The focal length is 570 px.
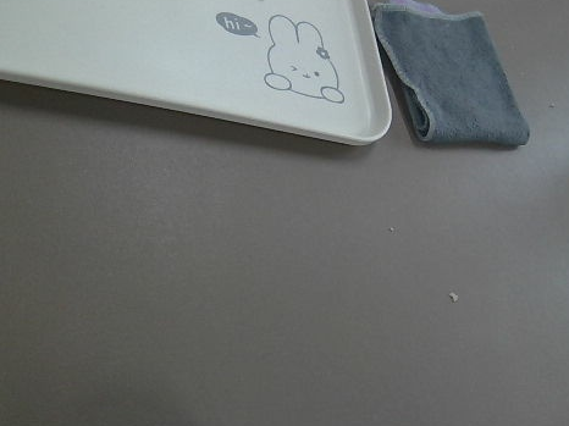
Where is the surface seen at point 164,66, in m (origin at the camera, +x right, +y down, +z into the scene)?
(-0.067, -0.081, 0.323)

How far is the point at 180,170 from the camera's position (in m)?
0.30

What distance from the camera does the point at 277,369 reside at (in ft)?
0.91

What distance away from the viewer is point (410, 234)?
14.32 inches

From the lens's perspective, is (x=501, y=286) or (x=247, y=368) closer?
(x=247, y=368)

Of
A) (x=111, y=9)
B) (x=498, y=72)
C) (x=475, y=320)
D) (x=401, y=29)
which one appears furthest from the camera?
(x=498, y=72)

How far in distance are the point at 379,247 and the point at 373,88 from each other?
0.389ft

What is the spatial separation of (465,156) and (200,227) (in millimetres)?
229

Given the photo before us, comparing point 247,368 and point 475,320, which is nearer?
point 247,368

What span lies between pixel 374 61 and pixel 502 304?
19.0 cm

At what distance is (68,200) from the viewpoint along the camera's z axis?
0.869ft

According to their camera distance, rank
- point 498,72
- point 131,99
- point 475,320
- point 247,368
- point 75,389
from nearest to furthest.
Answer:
point 75,389
point 247,368
point 131,99
point 475,320
point 498,72

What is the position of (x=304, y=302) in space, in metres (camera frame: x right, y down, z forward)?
(0.011, 0.048, 0.303)

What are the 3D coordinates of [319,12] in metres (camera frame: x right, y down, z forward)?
(0.025, -0.141, 0.410)

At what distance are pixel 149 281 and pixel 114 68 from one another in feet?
0.39

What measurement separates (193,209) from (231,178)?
0.103ft

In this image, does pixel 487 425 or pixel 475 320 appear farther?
pixel 475 320

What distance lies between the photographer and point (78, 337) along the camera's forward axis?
0.790 feet

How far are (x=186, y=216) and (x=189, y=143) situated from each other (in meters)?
0.04

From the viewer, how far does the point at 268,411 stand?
267 millimetres

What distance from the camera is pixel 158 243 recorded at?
0.909 ft

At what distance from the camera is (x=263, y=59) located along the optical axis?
1.192ft

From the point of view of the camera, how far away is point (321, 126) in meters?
0.36
